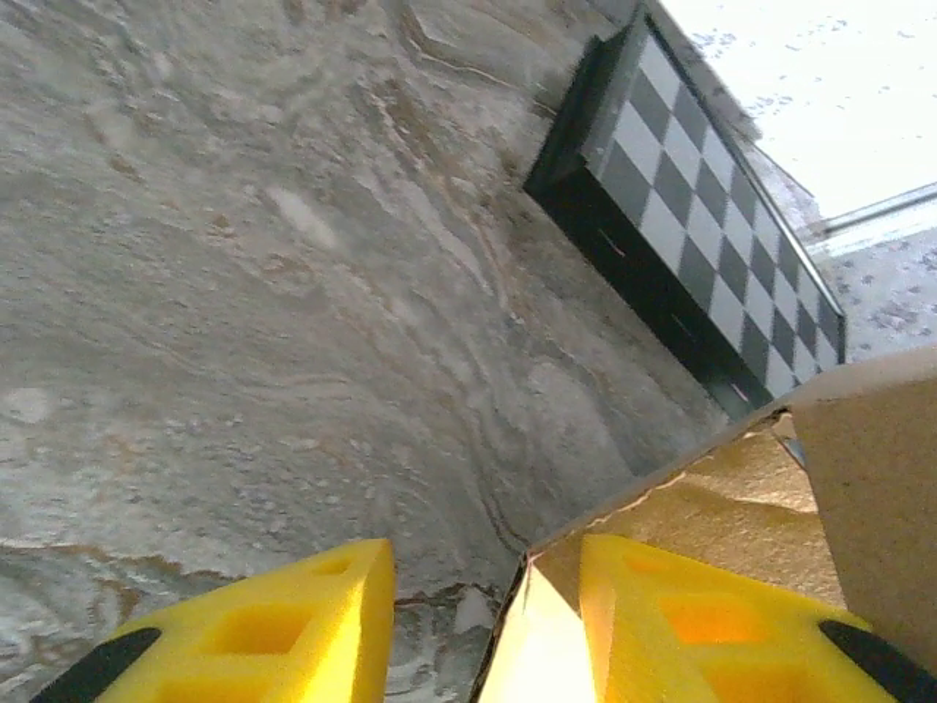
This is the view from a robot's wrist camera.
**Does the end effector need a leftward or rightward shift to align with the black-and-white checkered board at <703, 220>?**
Right

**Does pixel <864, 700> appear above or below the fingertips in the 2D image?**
Below

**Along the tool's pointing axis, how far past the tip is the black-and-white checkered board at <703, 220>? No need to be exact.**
32 centimeters

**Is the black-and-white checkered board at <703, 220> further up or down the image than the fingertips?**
Up

